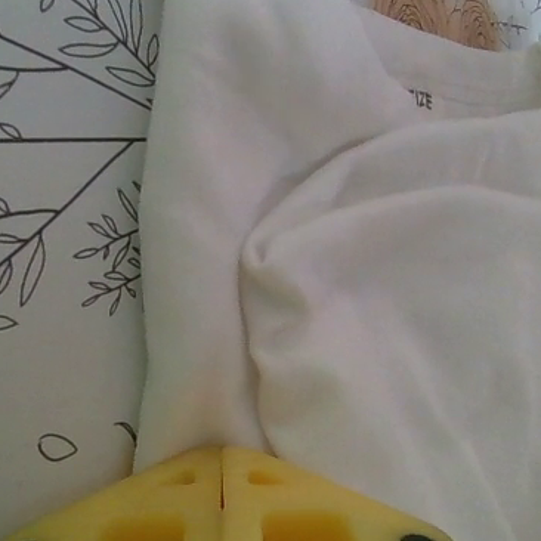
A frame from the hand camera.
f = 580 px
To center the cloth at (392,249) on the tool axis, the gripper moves 3.6 centimetres to the right and 2.3 centimetres up.
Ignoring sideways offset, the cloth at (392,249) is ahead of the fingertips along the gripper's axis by 3.9 centimetres.
